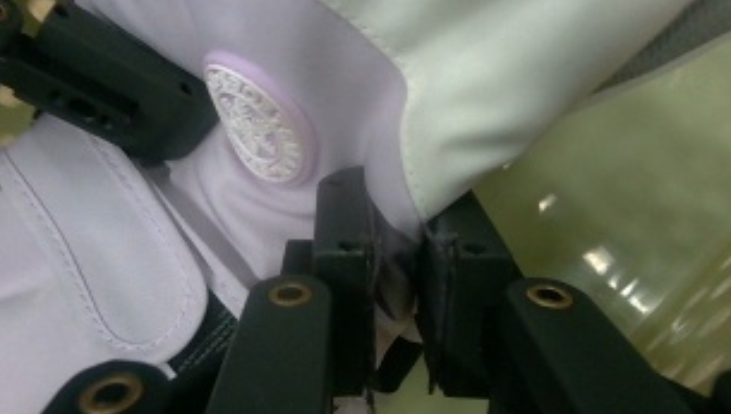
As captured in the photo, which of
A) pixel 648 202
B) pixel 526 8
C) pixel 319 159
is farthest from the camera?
pixel 648 202

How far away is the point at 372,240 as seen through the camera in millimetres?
77

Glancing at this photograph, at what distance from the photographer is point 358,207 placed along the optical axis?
3.22 inches

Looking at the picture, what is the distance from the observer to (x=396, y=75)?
0.250 ft

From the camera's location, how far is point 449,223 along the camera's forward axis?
0.083 meters

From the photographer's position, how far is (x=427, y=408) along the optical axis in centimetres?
15.6

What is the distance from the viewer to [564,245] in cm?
16.9

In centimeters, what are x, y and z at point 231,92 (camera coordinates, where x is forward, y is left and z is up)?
(8.4, 2.2, 1.9)

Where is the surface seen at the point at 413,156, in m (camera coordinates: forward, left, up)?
(0.080, -0.007, 0.008)

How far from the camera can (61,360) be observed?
0.081 metres

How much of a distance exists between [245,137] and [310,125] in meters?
0.012

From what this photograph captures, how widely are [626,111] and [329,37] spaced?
14.3 cm

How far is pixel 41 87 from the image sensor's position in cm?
9.7

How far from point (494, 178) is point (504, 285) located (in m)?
0.108

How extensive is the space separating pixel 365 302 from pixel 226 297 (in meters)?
0.025

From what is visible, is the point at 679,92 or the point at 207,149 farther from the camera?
the point at 679,92

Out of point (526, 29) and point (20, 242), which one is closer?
point (526, 29)

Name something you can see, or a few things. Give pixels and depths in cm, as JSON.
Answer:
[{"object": "round embossed badge", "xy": [260, 123], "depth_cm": 8.5}]
